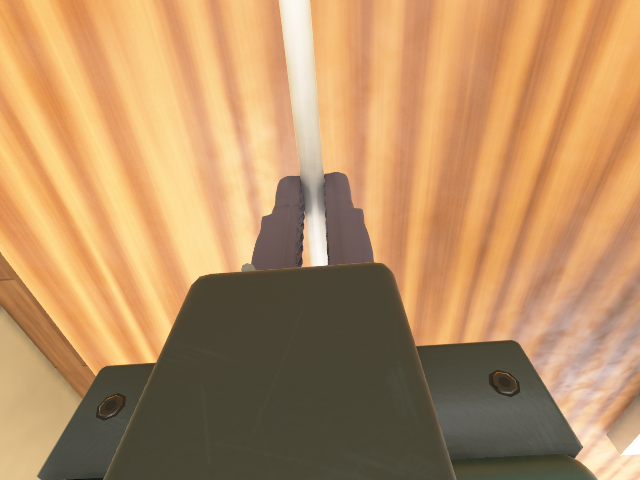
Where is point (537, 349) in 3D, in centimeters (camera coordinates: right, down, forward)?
(30.9, 15.6, 47.7)

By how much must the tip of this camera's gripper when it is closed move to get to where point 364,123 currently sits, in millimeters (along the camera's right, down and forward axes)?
(42, -77, 128)

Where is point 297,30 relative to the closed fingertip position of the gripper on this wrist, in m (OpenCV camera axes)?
(-0.005, -0.050, -0.047)

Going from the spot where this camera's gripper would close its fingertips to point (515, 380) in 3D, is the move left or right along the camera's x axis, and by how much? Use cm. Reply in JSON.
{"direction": "right", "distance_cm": 3.6}

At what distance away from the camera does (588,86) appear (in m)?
0.28

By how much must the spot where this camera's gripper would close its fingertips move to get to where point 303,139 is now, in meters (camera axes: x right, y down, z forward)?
(-0.004, -0.017, -0.025)

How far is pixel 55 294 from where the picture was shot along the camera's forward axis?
0.40 metres

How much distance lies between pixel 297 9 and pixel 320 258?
108 millimetres

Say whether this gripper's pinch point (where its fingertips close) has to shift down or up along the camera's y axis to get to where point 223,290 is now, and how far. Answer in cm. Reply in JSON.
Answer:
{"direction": "down", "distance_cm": 3.2}

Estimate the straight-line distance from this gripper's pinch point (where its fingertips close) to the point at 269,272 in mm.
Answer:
120

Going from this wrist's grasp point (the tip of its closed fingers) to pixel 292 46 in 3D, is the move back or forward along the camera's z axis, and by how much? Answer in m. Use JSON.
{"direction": "back", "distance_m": 0.044}

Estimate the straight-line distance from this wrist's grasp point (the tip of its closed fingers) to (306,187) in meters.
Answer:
0.01

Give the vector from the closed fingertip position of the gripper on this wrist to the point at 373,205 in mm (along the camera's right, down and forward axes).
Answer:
(57, -10, 175)

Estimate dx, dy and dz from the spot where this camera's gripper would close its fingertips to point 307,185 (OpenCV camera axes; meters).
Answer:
(-0.003, 0.000, -0.013)

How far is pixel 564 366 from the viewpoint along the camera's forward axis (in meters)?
0.50

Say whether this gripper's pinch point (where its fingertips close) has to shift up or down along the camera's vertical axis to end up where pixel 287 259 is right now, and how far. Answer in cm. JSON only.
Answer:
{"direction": "down", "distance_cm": 3.1}

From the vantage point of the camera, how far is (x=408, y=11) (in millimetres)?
250

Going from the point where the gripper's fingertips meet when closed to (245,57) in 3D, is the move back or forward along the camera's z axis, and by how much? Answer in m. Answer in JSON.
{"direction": "forward", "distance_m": 0.098}
